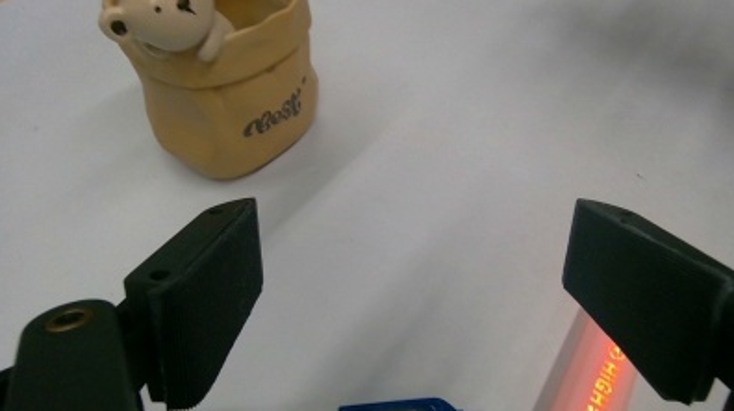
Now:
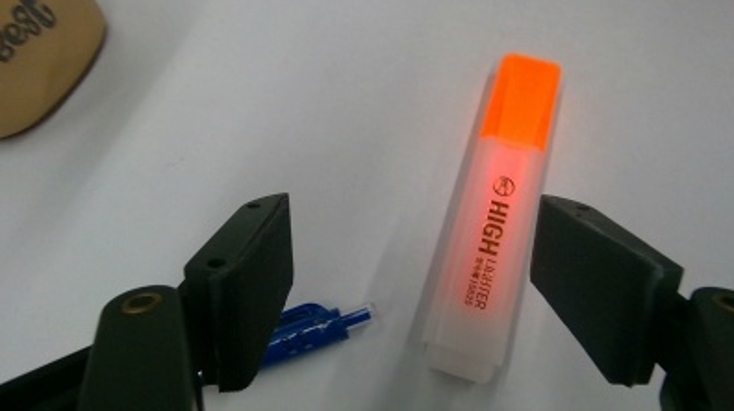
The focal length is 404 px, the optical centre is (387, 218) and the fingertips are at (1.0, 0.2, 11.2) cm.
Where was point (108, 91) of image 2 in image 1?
[303, 165]
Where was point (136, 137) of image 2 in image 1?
[318, 210]
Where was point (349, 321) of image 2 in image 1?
out of view
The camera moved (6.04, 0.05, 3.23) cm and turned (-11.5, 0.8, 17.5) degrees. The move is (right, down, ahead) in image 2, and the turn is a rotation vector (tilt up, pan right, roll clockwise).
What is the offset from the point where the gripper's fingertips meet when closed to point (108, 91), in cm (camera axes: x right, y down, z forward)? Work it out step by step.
In image 1: (303, 165)
Lens distortion: small
Without the rotation = (303, 165) rotated by (11.5, -0.8, -17.5) degrees = (268, 111)
Shift in x = 268 - 108 = 160 px
Pixels from centre = 268 - 387 = -119 px
Depth = (focal length · move right - pixels from centre · move ahead) / shift = (404 · 6.04 - (-119) · 3.23) / 160 = (2440.16 - (-384.37)) / 160 = 2824.53 / 160 = 17.7 cm
Right of the camera ≈ -12.4 cm
Down from the camera ≈ -5.6 cm
From the fingertips = (right, down, depth) - fingertips = (-12.4, -5.6, 17.7) - (1.0, 0.2, 11.2) = (-13.4, -5.8, 6.5) cm
Between the fingers? no
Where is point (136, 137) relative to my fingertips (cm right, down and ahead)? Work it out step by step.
In image 1: (318, 210)
Lens distortion: small
Without the rotation = (318, 210) rotated by (11.5, -0.8, -17.5) degrees = (299, 151)
Shift in x = 299 - 136 = 163 px
Pixels from centre = 299 - 387 = -88 px
Depth = (focal length · move right - pixels from centre · move ahead) / shift = (404 · 6.04 - (-88) · 3.23) / 163 = (2440.16 - (-284.24)) / 163 = 2724.4 / 163 = 16.7 cm
Right of the camera = (x - centre x) · depth / focal length = (136 - 387) · 16.7 / 404 = -10.4 cm
Down from the camera = (y - centre y) · depth / focal length = (137 - 218) · 16.7 / 404 = -3.3 cm
From the fingertips = (right, down, depth) - fingertips = (-10.4, -3.3, 16.7) - (1.0, 0.2, 11.2) = (-11.4, -3.5, 5.5) cm
Between the fingers? no
